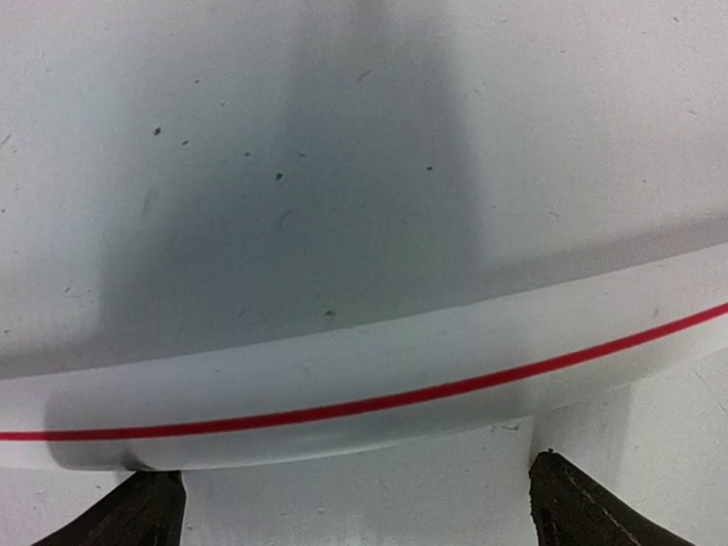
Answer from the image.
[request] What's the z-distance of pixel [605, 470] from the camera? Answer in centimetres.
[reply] 9.8
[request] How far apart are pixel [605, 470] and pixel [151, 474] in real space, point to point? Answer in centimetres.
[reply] 11.8
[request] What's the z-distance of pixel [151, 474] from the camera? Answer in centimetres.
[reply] 8.0
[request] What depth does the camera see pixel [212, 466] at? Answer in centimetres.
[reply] 9.1
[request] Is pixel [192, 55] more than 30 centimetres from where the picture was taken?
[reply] No.
